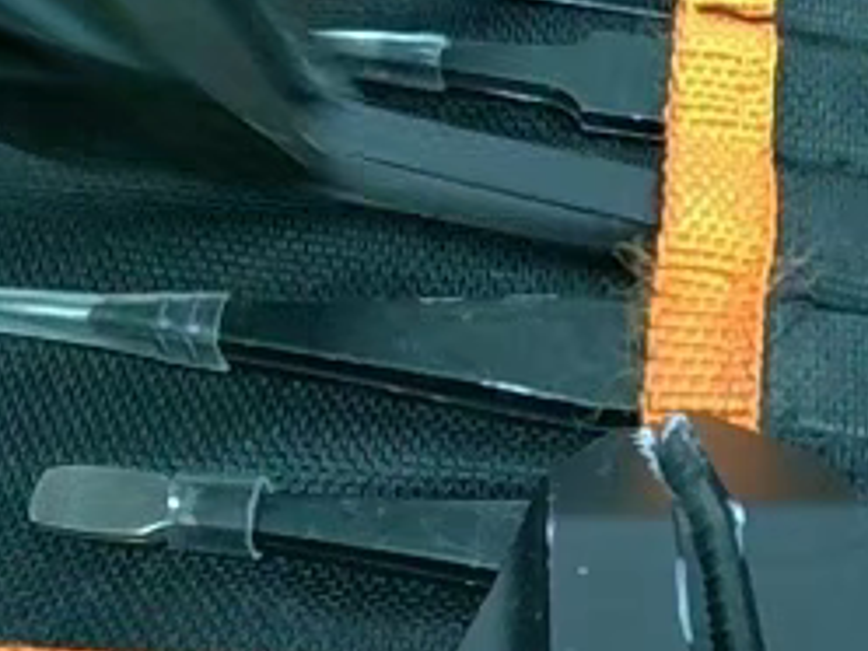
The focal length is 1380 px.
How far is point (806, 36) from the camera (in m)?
0.127
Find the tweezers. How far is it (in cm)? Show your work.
Pixel: (526, 355)
Edges: (31, 337), (640, 362)
Size in pixels = √((640 − 31)² + (362 − 337)²) = 610 px
Physical size ≈ 5.2 cm
Depth = focal length × physical size ÷ size in pixels = 1380 × 5.2 ÷ 610 = 11.8 cm
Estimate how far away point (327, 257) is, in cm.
11.8
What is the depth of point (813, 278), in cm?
11.3
